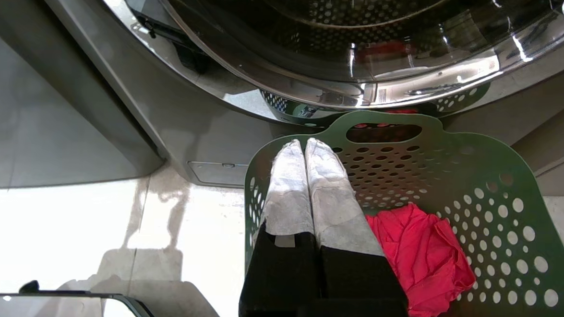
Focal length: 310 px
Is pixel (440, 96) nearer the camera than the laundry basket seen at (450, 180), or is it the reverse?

pixel (440, 96)

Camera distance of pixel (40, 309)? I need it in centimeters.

roughly 38.8 centimeters

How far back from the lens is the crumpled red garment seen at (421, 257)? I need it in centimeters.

roughly 54.8 centimeters

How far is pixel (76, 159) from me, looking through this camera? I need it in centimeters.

roughly 64.2 centimeters

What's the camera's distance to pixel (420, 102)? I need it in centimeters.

roughly 39.0 centimeters

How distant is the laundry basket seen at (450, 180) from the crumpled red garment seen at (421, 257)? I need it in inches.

roughly 5.9 inches

